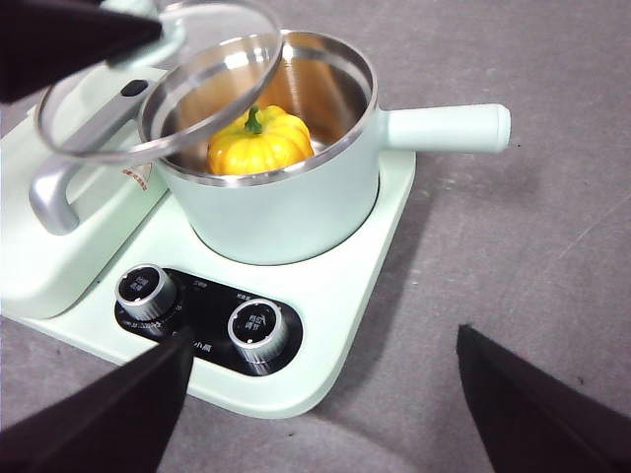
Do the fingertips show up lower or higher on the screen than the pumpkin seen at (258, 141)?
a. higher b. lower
b
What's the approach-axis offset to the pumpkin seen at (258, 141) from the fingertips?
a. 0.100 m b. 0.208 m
b
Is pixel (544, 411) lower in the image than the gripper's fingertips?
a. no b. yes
b
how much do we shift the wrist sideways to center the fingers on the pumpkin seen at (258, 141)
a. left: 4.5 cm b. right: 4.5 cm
a
